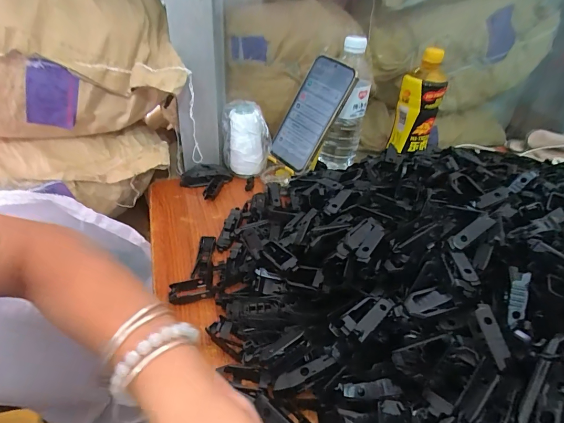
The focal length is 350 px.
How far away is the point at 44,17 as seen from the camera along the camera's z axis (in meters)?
0.42

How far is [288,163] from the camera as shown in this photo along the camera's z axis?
545 mm

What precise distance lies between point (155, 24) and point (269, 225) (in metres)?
0.32

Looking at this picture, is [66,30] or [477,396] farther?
[66,30]

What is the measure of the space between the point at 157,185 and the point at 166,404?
0.42 m

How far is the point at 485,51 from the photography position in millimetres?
700

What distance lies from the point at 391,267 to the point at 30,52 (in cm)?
46.6

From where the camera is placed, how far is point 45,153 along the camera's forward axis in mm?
524

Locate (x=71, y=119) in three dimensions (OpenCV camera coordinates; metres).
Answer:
(-0.291, -0.127, 0.487)

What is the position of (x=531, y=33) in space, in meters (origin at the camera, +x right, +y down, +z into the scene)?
(0.484, -0.346, 0.684)

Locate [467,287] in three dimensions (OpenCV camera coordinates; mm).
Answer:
(141, 58, 269)

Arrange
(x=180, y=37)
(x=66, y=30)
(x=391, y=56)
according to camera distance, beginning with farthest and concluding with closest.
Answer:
1. (x=391, y=56)
2. (x=180, y=37)
3. (x=66, y=30)

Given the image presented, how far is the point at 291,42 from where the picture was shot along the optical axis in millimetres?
597

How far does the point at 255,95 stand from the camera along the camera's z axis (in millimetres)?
610

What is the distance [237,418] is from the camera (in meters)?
0.18

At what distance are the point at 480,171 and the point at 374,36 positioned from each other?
1.416 ft

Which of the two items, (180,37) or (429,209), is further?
(180,37)

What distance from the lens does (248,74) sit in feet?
1.92

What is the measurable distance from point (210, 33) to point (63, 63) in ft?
0.61

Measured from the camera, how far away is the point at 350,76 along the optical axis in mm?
492

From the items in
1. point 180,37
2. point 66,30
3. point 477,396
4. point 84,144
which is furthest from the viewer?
point 84,144

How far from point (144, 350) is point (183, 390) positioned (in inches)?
1.28
